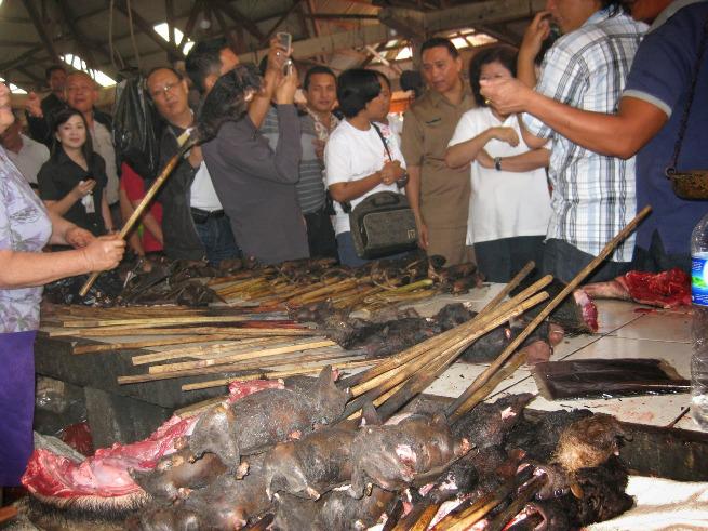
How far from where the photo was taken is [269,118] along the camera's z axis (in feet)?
17.6

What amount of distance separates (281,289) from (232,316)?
0.88m

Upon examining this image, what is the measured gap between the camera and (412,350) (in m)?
2.03

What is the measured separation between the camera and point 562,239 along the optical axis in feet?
10.4

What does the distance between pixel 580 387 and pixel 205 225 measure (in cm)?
423

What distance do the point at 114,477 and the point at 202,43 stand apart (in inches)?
151

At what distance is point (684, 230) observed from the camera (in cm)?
271

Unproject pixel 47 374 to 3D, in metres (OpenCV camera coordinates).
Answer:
(-2.04, 0.72, 3.69)

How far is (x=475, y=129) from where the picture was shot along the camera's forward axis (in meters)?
4.78

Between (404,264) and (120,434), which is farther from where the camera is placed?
(404,264)

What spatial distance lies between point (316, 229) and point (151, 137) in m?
1.85

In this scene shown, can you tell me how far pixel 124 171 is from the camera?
6.50m

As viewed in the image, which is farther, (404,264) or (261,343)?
(404,264)

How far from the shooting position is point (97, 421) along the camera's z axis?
346 centimetres

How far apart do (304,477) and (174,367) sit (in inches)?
47.5

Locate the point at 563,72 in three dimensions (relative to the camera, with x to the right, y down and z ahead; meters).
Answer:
(1.12, -1.02, 2.96)

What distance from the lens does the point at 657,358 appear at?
224 centimetres

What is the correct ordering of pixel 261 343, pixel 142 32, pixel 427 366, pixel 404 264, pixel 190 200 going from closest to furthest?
pixel 427 366 → pixel 261 343 → pixel 404 264 → pixel 190 200 → pixel 142 32

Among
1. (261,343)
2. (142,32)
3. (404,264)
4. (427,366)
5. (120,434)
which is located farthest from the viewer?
(142,32)

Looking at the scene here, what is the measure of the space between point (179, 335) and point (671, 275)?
103 inches

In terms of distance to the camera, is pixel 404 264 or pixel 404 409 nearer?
pixel 404 409

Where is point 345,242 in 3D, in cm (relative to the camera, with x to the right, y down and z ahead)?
(-8, -22, 527)

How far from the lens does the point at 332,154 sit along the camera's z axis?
5.07m
